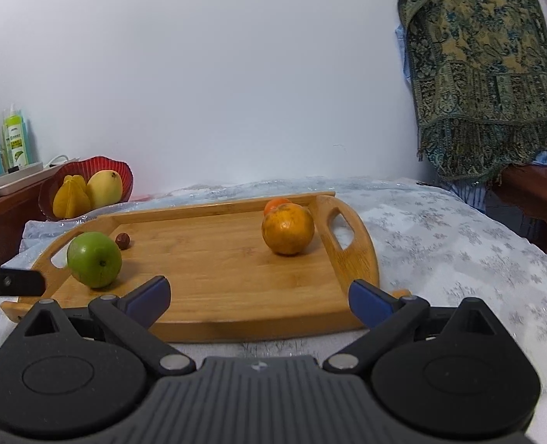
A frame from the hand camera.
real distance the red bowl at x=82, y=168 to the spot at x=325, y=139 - 60.1 centimeters
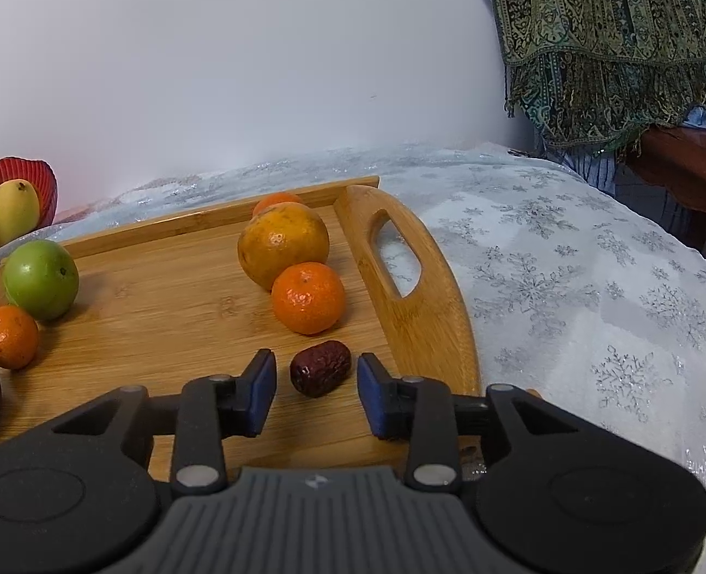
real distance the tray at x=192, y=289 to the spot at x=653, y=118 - 70.8 centimeters
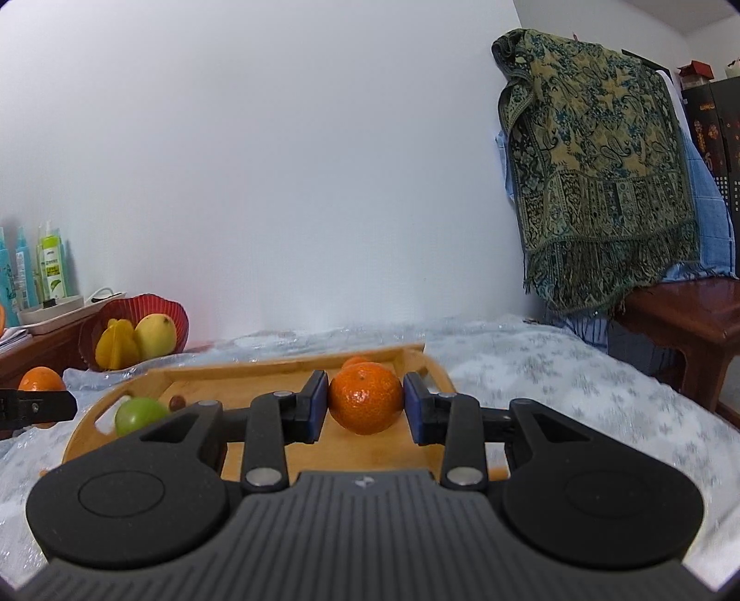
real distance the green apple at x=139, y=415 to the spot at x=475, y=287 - 67.2 centimeters
